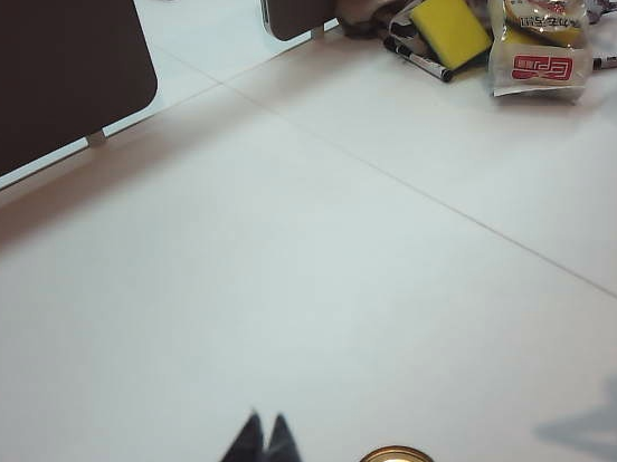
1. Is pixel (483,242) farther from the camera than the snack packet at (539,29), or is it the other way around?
Probably the snack packet at (539,29).
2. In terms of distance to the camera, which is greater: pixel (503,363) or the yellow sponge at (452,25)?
That would be the yellow sponge at (452,25).
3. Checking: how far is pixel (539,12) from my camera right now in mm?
Approximately 641 mm.
